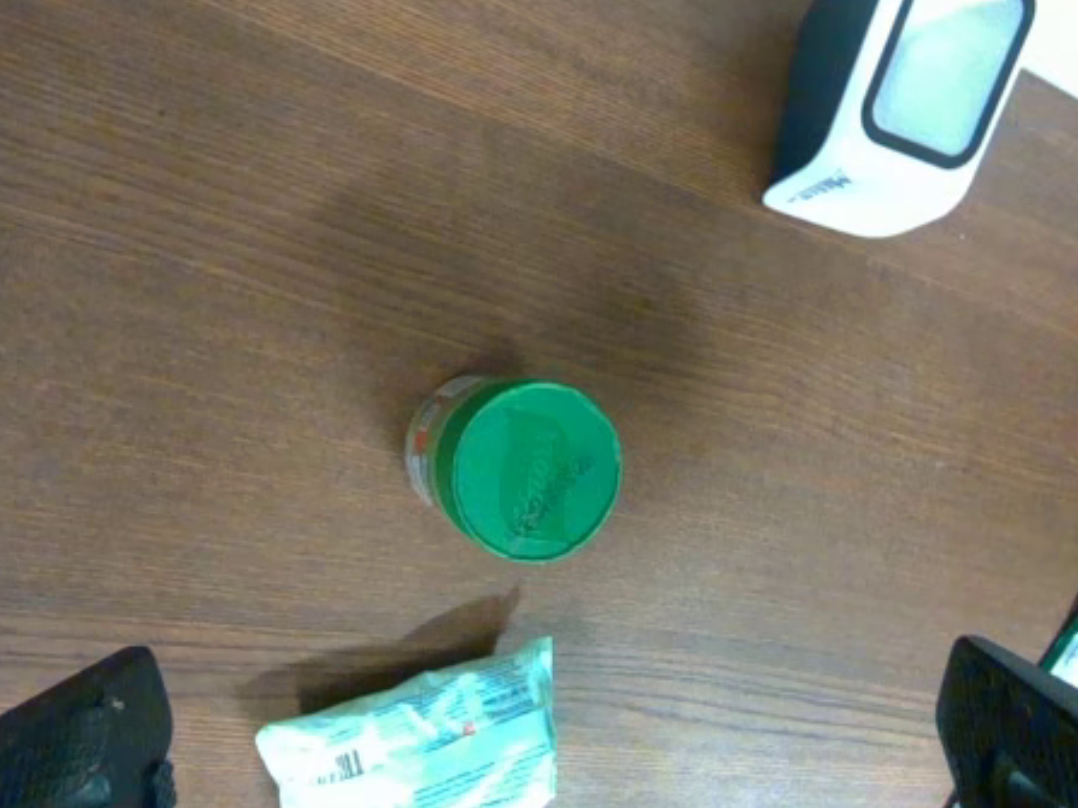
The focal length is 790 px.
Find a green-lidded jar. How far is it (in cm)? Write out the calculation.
Position in the image: (512, 440)
Edge pixels: (507, 557), (518, 379)
Apparent size = √((518 - 507)² + (557 - 379)²) = 178 px
Actual size ≈ 6.4 cm
Distance from the camera = focal length · actual size / apparent size = 790 · 6.4 / 178 = 28.4 cm
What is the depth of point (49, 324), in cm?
29.0
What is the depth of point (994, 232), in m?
0.475
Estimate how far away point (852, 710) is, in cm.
45.7
